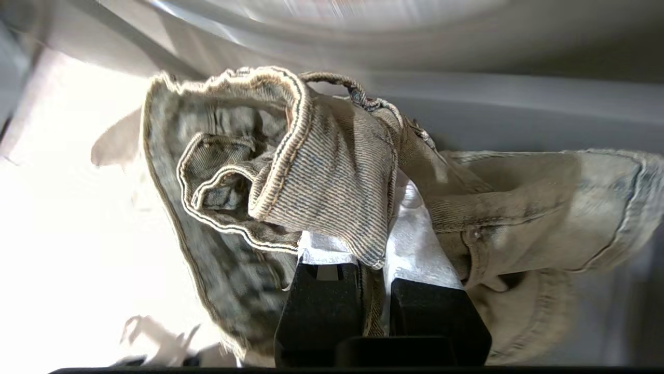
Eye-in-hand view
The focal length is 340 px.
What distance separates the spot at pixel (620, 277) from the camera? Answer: 408 mm
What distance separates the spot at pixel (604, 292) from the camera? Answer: 413 mm
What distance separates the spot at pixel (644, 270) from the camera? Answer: 393 mm
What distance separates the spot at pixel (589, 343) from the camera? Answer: 408 mm
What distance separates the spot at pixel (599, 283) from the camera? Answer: 416 mm
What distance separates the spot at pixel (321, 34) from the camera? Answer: 286 mm
